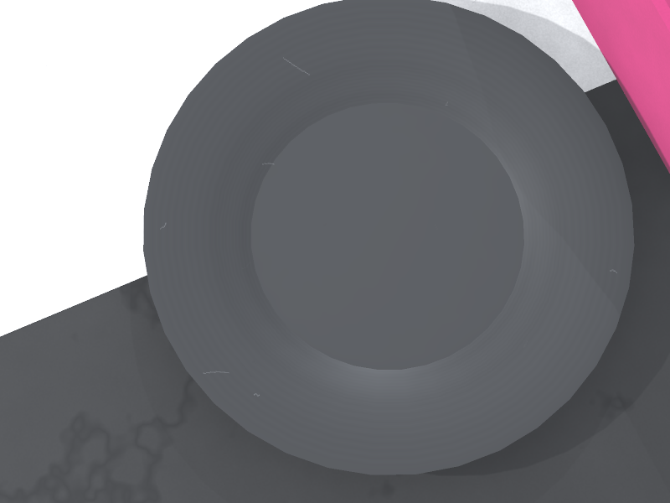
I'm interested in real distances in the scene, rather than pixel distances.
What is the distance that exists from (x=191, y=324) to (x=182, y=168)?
0.059 metres

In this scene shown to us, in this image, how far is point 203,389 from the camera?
0.559 metres

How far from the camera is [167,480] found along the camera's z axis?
0.567 metres

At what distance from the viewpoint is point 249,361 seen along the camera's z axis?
0.564m

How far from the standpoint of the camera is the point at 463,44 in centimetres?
58.9

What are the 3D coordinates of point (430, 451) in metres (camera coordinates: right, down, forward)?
(0.034, 0.072, 0.555)

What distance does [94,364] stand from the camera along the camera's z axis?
1.888ft

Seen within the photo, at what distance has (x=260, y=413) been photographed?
55.8 centimetres

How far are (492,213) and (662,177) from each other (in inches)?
2.67

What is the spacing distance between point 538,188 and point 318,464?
5.21 inches

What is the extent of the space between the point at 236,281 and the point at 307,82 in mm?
81

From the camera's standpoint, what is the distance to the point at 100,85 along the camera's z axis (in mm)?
598

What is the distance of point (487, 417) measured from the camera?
55.9 centimetres

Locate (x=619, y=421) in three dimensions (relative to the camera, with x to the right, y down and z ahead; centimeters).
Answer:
(10.5, 6.3, 57.2)

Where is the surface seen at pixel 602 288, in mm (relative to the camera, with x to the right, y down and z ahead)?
(98, 14, 568)

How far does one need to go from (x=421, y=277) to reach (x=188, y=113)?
0.107 m

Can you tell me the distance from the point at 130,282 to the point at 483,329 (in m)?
0.133

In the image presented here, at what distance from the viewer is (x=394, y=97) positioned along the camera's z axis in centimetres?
59.2
